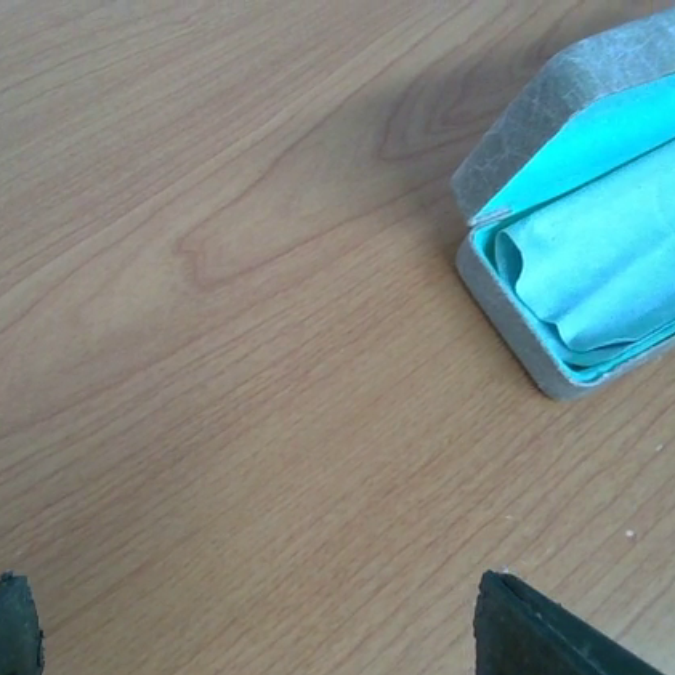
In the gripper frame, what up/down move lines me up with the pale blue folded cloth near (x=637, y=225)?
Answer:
up by 1.2 in
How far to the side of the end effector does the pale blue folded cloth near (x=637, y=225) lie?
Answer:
right by 5.6 in
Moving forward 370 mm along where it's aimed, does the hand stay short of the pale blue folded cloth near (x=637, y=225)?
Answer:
nope
